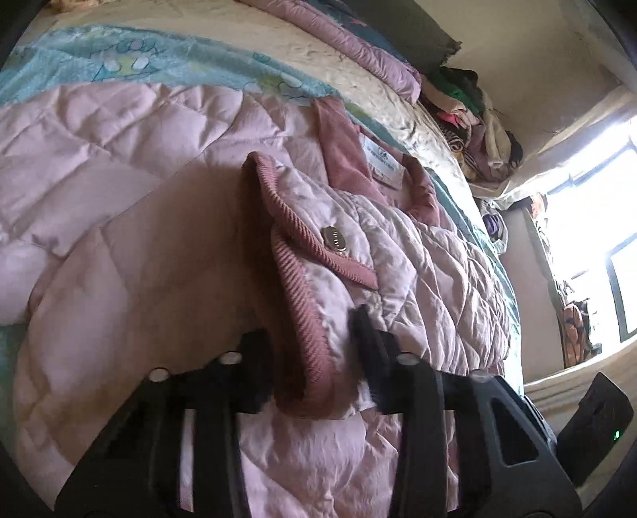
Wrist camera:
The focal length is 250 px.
In this image, which is closer: the surface at <528, 229> or the surface at <292, 285>?
=> The surface at <292, 285>, it seems.
Estimate the distance between the camera and the metal snap button. Give it in millimetres. A rough figure will do.
=> About 124 mm.
Next: the surface at <341, 218> or the surface at <382, 341>, which is closer to the camera?
=> the surface at <382, 341>
